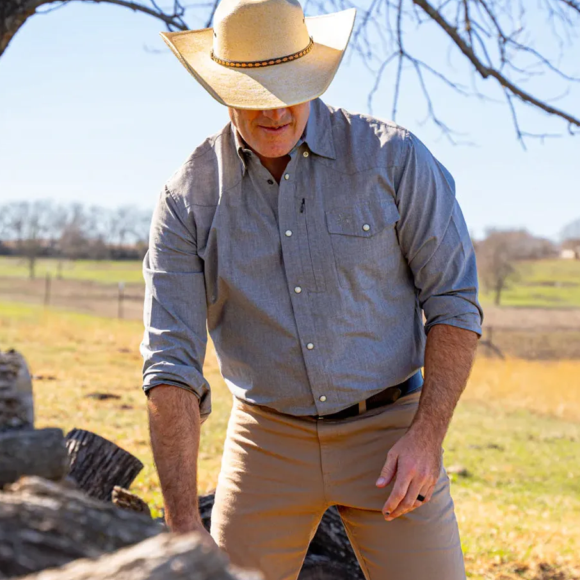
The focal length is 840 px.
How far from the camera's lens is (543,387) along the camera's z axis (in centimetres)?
2010

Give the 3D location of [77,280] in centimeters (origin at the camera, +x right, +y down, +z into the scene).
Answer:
(-1676, -78, 6649)

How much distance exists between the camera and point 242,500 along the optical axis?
295 cm

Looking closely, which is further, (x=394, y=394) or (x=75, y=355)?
(x=75, y=355)

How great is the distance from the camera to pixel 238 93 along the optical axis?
265cm

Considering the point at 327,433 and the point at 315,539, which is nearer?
the point at 327,433

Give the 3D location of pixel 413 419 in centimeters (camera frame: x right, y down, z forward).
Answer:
(40, 42, 273)

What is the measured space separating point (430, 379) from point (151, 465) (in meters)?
5.73

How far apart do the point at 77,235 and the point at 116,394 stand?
6559 cm

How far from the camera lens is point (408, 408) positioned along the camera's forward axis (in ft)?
9.41

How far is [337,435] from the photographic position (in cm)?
283

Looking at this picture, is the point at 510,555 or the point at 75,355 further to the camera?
the point at 75,355

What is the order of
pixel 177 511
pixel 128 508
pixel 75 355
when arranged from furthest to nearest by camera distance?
pixel 75 355 → pixel 128 508 → pixel 177 511

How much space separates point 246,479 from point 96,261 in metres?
71.8

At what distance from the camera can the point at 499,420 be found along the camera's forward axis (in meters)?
14.5

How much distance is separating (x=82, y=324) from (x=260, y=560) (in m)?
27.0

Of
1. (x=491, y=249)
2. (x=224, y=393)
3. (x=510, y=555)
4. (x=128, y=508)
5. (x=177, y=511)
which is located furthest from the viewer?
(x=491, y=249)

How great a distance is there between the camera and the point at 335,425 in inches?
112

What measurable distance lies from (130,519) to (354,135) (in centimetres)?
183

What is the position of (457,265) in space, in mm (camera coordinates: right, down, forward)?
(556, -82, 2804)

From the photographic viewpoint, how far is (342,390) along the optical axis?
2.80 meters

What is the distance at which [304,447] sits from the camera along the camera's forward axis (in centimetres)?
287

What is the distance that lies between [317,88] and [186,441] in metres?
1.16
